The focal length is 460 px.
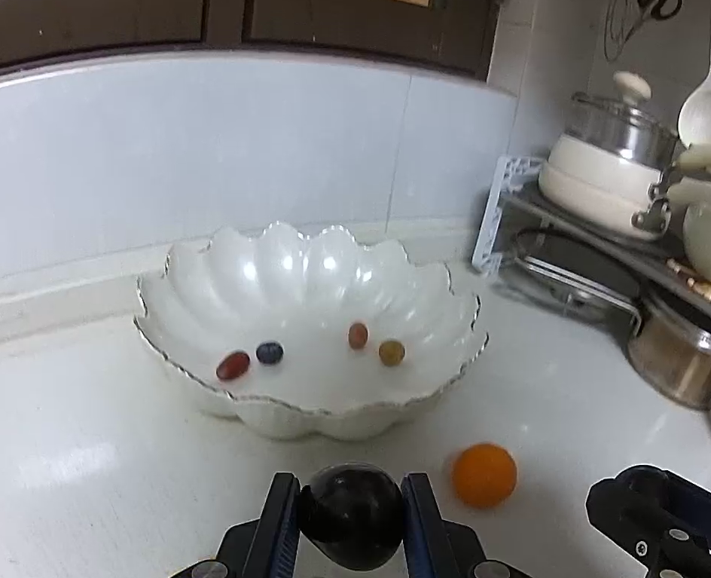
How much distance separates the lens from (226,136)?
426 millimetres

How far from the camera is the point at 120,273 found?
0.42 metres

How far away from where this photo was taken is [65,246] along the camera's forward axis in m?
0.39

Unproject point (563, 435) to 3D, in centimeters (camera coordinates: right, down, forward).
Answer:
(18.1, 12.1, 35.6)

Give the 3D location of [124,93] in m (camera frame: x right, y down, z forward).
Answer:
(-0.202, -0.184, 0.353)

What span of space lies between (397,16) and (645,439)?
1.811 ft

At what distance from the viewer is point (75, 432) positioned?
0.945ft

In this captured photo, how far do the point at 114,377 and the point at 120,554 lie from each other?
0.564 feet

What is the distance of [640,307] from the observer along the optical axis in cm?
47.1

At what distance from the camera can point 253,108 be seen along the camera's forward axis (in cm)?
42.5

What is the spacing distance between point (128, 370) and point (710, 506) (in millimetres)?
407

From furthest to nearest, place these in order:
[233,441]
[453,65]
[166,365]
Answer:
[453,65] > [233,441] > [166,365]

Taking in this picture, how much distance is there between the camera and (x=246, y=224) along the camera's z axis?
0.48 m

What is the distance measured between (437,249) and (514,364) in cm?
22.6

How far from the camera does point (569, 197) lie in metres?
0.48

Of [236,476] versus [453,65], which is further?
[453,65]

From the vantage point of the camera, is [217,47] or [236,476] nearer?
[236,476]

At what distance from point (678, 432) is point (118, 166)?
0.61 meters

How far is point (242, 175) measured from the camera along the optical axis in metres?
0.46

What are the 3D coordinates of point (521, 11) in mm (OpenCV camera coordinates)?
(229, -401, 540)

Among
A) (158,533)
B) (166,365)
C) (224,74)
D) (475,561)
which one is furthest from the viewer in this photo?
(224,74)

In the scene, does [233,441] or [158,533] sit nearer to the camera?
[158,533]

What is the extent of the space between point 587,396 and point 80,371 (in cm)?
47.8
